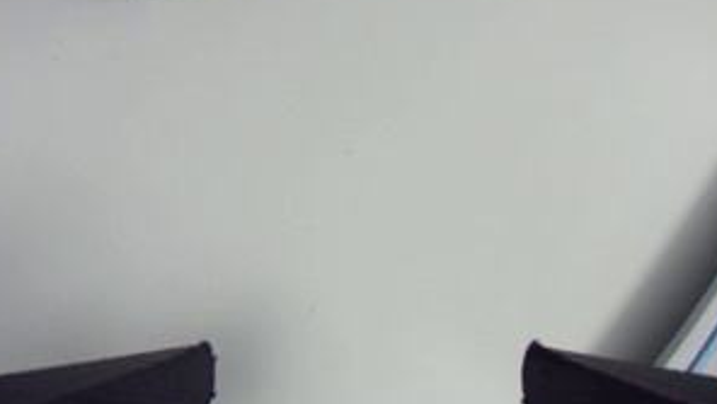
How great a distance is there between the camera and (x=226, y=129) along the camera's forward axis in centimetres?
26.0

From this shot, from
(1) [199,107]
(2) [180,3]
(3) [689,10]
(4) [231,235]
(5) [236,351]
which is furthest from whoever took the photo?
(3) [689,10]

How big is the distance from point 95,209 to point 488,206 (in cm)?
18.6

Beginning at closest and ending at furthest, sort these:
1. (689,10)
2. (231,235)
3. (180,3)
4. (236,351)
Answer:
(236,351) → (231,235) → (180,3) → (689,10)

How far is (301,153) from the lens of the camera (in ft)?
0.86

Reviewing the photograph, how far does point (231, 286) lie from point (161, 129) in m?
0.09

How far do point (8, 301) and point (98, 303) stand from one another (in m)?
0.04

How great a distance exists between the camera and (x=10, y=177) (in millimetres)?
227

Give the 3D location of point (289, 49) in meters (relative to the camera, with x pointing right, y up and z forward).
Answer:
(-0.038, 0.083, 0.291)

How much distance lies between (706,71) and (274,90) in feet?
1.11

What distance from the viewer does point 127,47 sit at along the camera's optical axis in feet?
0.90

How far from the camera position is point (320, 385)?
21.3 centimetres

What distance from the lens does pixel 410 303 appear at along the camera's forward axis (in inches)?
9.30

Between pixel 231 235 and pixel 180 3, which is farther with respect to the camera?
pixel 180 3

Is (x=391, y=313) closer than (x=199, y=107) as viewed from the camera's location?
Yes

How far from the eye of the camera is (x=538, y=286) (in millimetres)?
251

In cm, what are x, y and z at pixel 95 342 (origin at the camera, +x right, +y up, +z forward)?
(-10.8, -5.7, 20.2)

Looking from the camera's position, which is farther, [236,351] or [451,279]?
[451,279]

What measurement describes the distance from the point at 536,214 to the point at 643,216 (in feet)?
0.24

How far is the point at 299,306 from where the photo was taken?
0.744 feet

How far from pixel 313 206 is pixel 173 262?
0.222ft

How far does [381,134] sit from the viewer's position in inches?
10.84

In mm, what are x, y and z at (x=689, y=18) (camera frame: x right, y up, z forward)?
(289, 165, 403)
